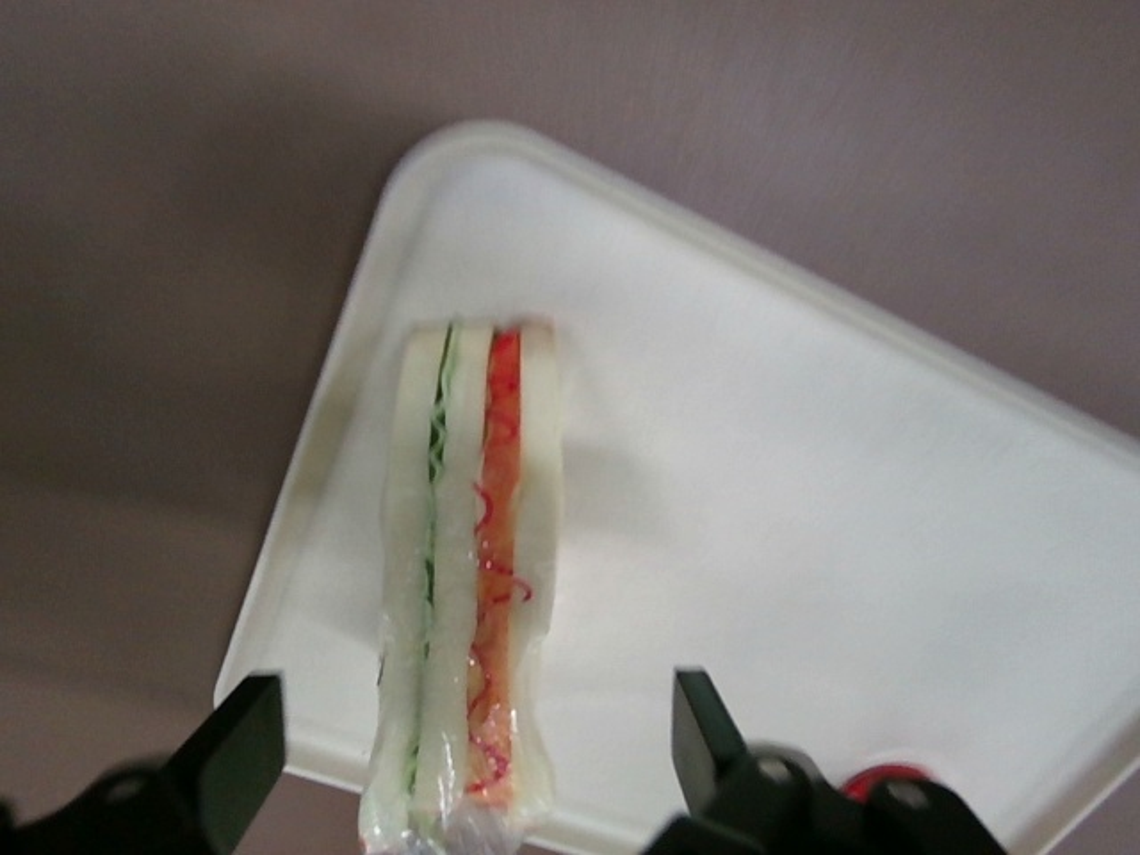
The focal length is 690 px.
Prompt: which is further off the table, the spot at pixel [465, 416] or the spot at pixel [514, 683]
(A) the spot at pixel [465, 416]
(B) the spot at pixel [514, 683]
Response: B

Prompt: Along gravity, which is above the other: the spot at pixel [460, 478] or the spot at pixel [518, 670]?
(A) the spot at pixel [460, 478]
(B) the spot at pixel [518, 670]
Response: B

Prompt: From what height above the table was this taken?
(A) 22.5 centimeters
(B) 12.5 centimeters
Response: A

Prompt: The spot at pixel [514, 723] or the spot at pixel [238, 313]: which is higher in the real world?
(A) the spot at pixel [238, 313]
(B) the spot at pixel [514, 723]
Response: B

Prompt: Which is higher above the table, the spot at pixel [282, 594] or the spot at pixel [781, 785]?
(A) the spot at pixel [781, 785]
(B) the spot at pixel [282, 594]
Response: A

